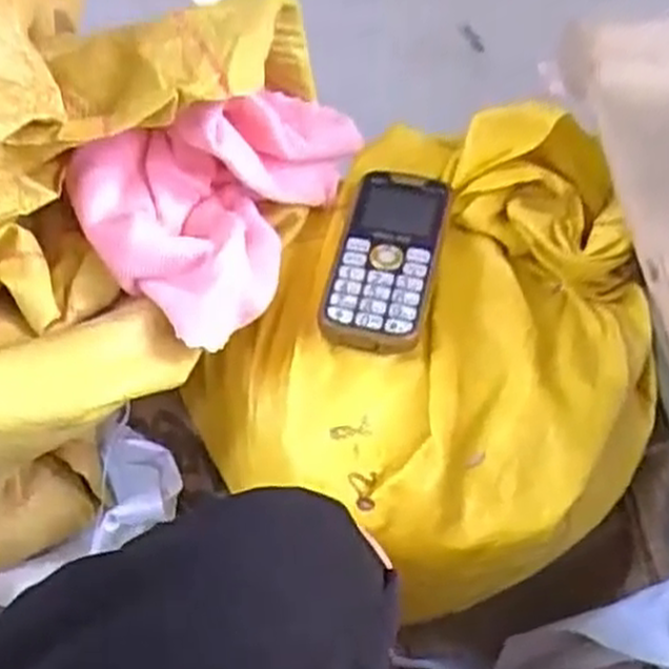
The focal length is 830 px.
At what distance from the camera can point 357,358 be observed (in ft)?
1.59

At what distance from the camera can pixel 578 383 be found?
51.6 cm

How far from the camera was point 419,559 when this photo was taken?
1.498 feet

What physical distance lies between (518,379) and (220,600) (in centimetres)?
23.3

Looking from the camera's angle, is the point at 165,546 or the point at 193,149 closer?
the point at 165,546

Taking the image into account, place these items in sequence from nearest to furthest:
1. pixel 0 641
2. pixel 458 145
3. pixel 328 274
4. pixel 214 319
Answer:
1. pixel 0 641
2. pixel 214 319
3. pixel 328 274
4. pixel 458 145

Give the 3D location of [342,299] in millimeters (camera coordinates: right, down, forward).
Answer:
(3, -18, 495)

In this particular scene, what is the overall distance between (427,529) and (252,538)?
12.7 cm

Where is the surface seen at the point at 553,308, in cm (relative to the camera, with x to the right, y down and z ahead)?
(13.7, -1.3, 56.4)

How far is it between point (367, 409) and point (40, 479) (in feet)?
0.75

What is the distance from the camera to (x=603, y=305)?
22.76 inches

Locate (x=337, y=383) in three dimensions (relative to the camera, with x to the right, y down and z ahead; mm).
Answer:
(1, 29, 484)

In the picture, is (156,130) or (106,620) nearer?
(106,620)

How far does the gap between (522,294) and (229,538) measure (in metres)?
0.28

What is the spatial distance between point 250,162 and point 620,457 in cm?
27.3

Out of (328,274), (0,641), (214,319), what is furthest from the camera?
(328,274)

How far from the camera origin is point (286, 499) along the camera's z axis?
37.4 centimetres

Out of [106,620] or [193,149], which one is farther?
[193,149]

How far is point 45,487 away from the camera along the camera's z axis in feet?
1.75

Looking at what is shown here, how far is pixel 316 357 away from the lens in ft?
1.60

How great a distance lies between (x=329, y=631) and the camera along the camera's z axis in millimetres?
356

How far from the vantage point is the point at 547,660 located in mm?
569

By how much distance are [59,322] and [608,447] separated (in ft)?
1.04
